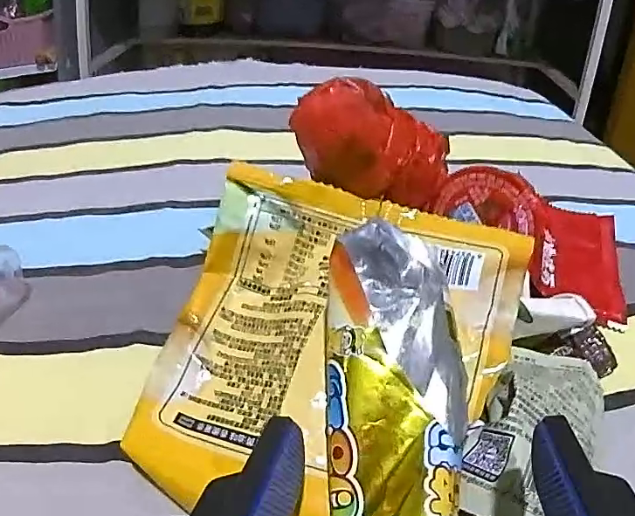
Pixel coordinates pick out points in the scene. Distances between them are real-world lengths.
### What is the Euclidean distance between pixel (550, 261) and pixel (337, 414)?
17.3 cm.

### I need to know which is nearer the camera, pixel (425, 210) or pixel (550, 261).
Pixel (425, 210).

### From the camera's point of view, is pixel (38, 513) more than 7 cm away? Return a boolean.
True

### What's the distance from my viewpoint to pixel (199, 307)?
17.3 cm.

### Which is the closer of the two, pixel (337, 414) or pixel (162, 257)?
Pixel (337, 414).

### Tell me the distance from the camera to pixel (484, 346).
14.6 cm.

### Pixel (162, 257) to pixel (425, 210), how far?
12.5 cm.

